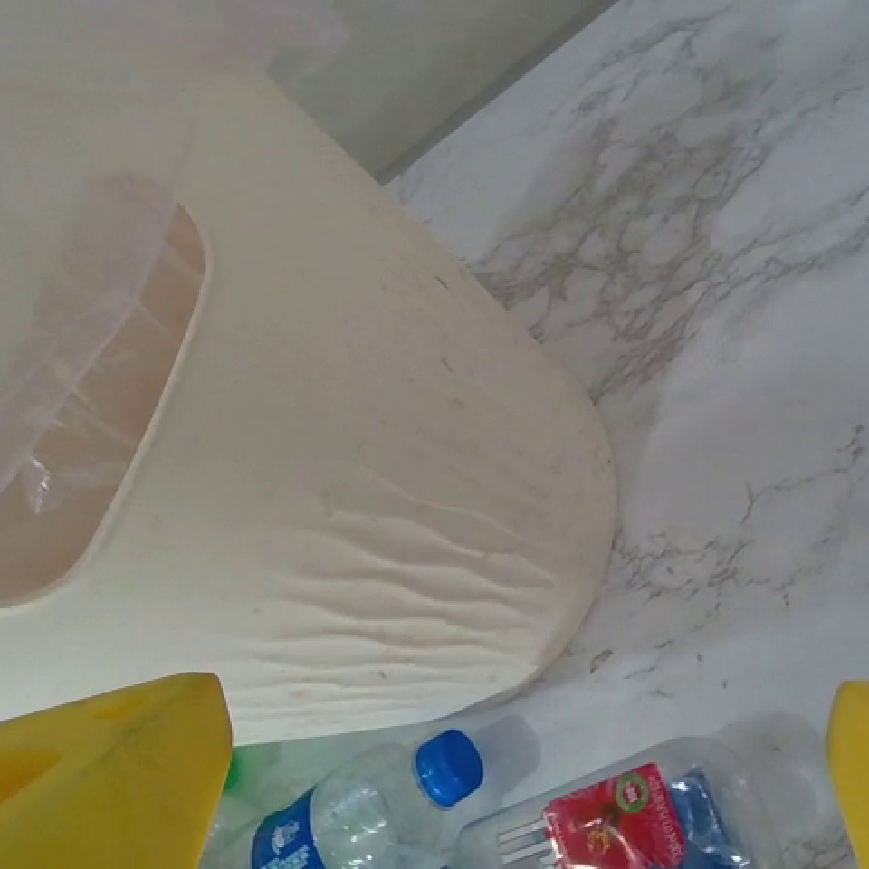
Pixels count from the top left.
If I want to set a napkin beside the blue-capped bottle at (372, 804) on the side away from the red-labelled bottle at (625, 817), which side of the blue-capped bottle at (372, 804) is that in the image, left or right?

Left

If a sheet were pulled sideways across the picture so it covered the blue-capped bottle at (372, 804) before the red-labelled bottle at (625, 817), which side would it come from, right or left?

Left

